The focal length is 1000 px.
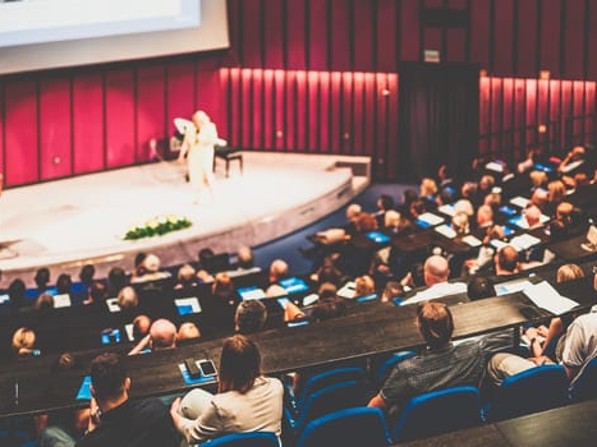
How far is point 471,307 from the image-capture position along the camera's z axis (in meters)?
5.12

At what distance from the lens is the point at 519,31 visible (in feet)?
48.6

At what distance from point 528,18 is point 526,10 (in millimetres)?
119

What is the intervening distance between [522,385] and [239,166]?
36.4 ft

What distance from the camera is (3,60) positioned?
12550 millimetres

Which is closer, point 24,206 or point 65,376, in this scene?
point 65,376

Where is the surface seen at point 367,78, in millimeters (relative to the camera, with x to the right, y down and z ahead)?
(1087, -2285, 15794)

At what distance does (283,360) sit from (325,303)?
1304 millimetres

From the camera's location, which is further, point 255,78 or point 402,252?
point 255,78

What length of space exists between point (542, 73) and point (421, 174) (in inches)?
97.4

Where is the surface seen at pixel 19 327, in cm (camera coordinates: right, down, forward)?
(-197, 74, 717)

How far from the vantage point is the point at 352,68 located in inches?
620

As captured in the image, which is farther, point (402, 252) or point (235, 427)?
point (402, 252)

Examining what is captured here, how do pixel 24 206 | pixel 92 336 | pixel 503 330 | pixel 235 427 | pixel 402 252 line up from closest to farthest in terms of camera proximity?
1. pixel 235 427
2. pixel 503 330
3. pixel 92 336
4. pixel 402 252
5. pixel 24 206

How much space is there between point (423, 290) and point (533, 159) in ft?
21.7

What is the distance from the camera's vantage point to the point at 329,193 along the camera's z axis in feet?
45.1

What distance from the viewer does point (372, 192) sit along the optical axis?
1541 centimetres

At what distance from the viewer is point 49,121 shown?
14.2 m

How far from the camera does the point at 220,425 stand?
12.9ft

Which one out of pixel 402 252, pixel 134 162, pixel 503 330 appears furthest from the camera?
pixel 134 162

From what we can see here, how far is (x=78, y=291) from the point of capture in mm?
9908

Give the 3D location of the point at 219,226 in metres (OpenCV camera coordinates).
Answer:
(-0.94, 0.04, 11.91)

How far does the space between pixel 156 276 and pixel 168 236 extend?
273cm
